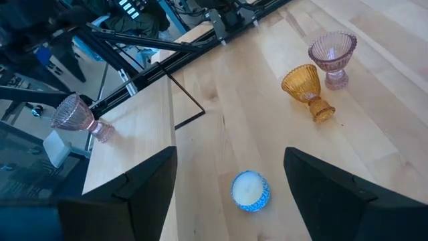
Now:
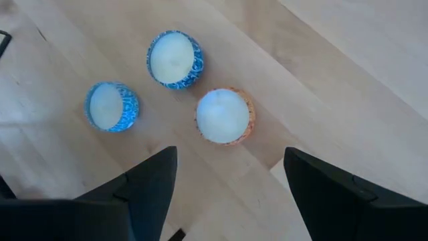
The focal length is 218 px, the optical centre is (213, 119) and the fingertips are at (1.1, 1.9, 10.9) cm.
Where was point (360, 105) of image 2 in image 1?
out of view
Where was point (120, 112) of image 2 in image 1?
[256, 199]
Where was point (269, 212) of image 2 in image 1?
out of view
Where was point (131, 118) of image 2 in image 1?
[260, 207]
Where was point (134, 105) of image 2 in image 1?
[267, 198]
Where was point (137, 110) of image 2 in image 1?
[266, 202]
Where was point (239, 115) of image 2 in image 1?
out of view
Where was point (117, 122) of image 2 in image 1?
[250, 204]
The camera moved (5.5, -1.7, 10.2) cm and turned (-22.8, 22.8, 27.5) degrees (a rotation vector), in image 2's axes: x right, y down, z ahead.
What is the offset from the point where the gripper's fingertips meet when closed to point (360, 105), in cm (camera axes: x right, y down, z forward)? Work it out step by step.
Same point in image 1: out of view, so can't triangulate
Depth ≈ 21.6 cm
Right of the camera = (x - centre x) · depth / focal length = (360 - 213) · 21.6 / 218 = 14.6 cm
Down from the camera = (y - centre y) · depth / focal length = (105 - 119) · 21.6 / 218 = -1.4 cm
From the fingertips = (right, down, depth) - fingertips = (14.6, -1.4, 21.6) - (1.1, 1.9, 10.9) = (13.5, -3.3, 10.7) cm
Between the fingers? no
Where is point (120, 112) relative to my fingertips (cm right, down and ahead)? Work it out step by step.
Same point in image 1: (256, 199)
Lens distortion: small
Corrected for the turn = (256, 199) rotated by (22.8, -22.8, -27.5) degrees = (180, 104)
Shift in x = 180 - 120 = 60 px
Pixels from centre = 180 - 213 = -33 px
Depth = (focal length · move right - pixels from centre · move ahead) / shift = (218 · 5.5 - (-33) · 10.2) / 60 = (1199 - (-336.6)) / 60 = 1535.6 / 60 = 25.6 cm
Right of the camera = (x - centre x) · depth / focal length = (120 - 213) · 25.6 / 218 = -10.9 cm
Down from the camera = (y - centre y) · depth / focal length = (112 - 119) · 25.6 / 218 = -0.8 cm
From the fingertips = (right, down, depth) - fingertips = (-10.9, -0.8, 25.6) - (1.1, 1.9, 10.9) = (-12.0, -2.7, 14.7) cm
Between the fingers? no
